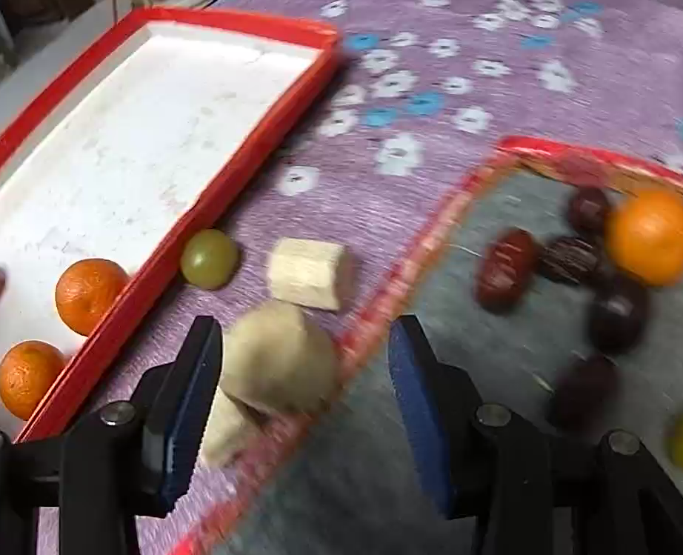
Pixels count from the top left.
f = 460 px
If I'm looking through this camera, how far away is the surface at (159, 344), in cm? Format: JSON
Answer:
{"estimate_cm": 18.5}
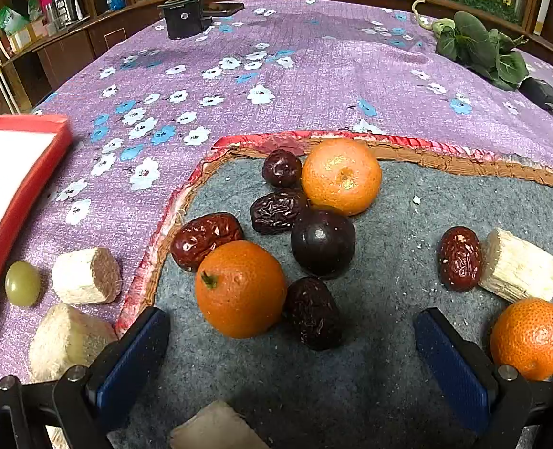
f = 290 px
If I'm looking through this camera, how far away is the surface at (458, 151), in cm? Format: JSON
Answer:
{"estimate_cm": 15.8}
